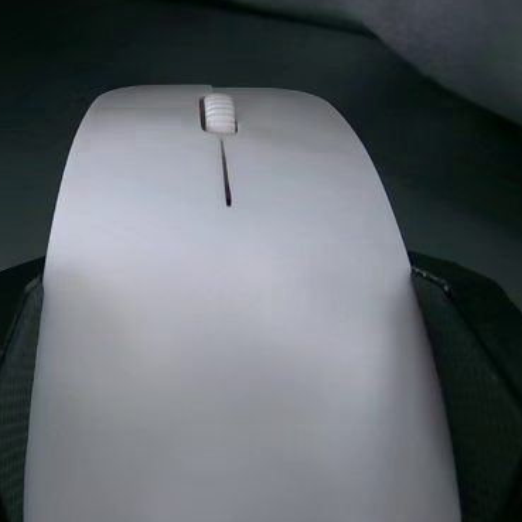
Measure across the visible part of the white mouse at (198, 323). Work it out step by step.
Physical size ≈ 5.4 cm
Opposite edges: (41, 323), (422, 323)
Size in the image = 422 - 41 = 381 px
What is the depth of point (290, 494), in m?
0.068
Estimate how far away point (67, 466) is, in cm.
6.9
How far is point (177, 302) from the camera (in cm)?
7.8
